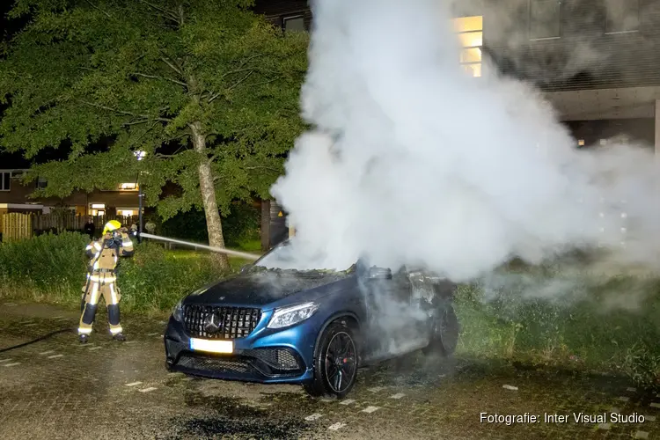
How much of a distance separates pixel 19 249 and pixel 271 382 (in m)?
11.0

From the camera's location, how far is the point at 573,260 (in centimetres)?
981

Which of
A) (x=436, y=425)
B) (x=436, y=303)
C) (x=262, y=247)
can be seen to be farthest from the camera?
(x=262, y=247)

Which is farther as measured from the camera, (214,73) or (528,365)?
(214,73)

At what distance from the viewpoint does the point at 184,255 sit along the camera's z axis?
1041 inches

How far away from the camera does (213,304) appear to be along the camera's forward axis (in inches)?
254

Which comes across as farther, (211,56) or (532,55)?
(532,55)

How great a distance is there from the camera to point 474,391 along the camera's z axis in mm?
6703

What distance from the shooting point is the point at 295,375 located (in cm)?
604

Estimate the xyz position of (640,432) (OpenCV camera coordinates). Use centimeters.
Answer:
(270, 185, 545)

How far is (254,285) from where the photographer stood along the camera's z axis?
6.79 metres

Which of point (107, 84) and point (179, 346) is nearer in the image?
point (179, 346)

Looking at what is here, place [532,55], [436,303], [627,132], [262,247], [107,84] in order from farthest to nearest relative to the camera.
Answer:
[262,247] → [627,132] → [532,55] → [107,84] → [436,303]

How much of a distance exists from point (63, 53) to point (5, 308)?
5354 mm

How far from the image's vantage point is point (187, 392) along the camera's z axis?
6.66 metres

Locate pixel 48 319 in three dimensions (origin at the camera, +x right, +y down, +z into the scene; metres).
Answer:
(-5.13, 1.81, 11.45)

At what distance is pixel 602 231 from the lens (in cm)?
843

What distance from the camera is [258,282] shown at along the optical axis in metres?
6.89

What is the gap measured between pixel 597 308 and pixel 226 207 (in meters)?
9.01

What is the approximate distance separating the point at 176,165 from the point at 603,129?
11536mm

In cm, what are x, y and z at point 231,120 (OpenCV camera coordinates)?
(-199, -202, 1271)

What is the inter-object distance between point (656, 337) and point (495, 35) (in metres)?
9.17

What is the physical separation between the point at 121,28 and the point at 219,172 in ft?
11.6
